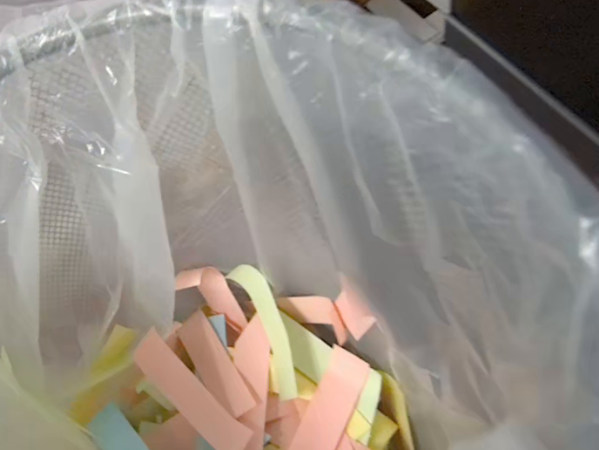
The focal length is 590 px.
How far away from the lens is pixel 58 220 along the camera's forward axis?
0.745 feet

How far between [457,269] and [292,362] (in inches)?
6.07

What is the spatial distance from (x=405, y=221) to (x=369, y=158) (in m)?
0.022

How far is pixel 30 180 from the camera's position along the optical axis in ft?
0.679

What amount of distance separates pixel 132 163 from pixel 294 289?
0.124 m

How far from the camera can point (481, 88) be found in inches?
6.31

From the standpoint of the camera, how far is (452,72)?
0.531 feet

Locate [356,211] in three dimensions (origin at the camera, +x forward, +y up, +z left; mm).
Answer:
(202, 4, -15)

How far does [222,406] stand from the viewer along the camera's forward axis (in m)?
0.322

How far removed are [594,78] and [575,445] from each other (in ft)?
0.449

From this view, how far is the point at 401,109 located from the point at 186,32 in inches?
2.65

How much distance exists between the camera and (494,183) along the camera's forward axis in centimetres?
16.2

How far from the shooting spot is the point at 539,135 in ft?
0.507

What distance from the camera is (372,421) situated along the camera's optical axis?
12.85 inches

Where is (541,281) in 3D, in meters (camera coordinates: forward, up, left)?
(0.163, -0.012, -0.052)

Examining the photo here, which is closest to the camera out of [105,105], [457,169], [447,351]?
[457,169]

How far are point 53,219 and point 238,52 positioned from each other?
0.102 meters

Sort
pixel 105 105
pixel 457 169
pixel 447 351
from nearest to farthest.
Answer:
pixel 457 169, pixel 105 105, pixel 447 351

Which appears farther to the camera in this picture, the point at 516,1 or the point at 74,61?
the point at 516,1

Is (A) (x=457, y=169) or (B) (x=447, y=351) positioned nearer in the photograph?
(A) (x=457, y=169)

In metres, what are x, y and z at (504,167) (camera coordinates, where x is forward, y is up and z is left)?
(0.158, 0.013, -0.043)

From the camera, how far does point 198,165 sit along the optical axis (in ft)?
0.762
